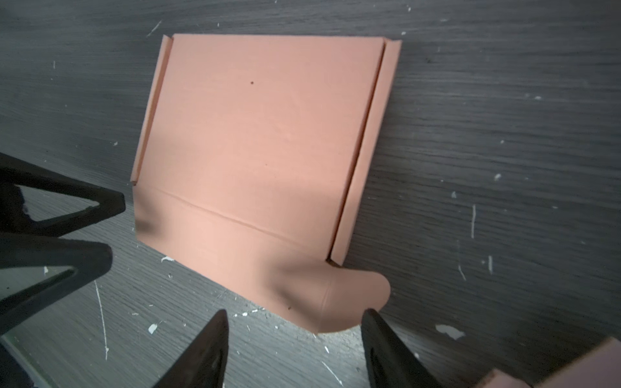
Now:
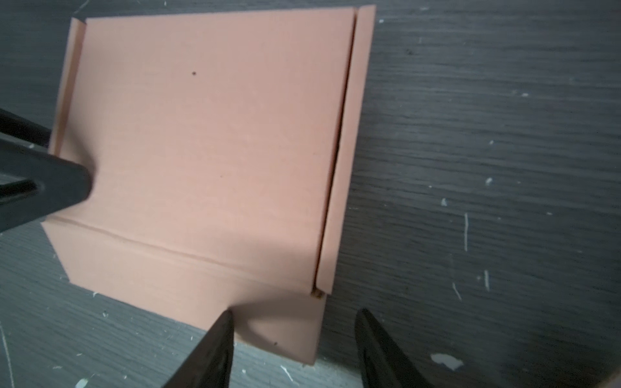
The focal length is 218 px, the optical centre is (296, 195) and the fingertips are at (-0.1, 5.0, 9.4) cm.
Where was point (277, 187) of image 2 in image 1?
[309, 177]
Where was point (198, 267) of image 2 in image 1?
[242, 231]
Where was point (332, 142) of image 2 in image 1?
[354, 148]
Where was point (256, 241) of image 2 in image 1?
[287, 215]
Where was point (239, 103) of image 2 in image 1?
[282, 111]
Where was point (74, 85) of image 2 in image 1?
[162, 85]
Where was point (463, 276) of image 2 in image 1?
[469, 259]
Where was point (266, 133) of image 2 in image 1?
[302, 135]
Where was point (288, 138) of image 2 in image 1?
[319, 139]
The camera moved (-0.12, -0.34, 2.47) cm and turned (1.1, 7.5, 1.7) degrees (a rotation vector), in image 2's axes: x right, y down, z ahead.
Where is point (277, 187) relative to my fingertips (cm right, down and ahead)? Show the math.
In image 1: (309, 177)
Lens distortion: small
Corrected for the turn = (309, 177) rotated by (-1.1, -7.5, -1.7) degrees = (280, 181)
Shift in y = 181 − 187 = -6 px, too small to triangulate
Depth by eye ≈ 8.4 cm
Right of the camera = (x − centre x) × depth / focal length = (277 − 296) × 8.4 / 218 = -0.7 cm
Down from the camera = (y − centre y) × depth / focal length = (187 − 195) × 8.4 / 218 = -0.3 cm
Offset = (right, down, depth) − fingertips = (-0.7, -0.3, 8.4) − (-0.1, 5.0, 9.4) = (-0.6, -5.3, -1.0) cm
Is that point where the fingertips would close? no
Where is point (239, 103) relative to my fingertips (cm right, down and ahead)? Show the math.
In image 1: (282, 111)
Lens distortion: small, but non-square pixels can throw off triangulation
Depth by eye ≈ 9.0 cm
Right of the camera ≈ -2.4 cm
Down from the camera ≈ -3.6 cm
Offset = (right, down, depth) − fingertips = (-2.4, -3.6, 9.0) − (-0.1, 5.0, 9.4) = (-2.3, -8.6, -0.4) cm
Is that point where the fingertips would close? no
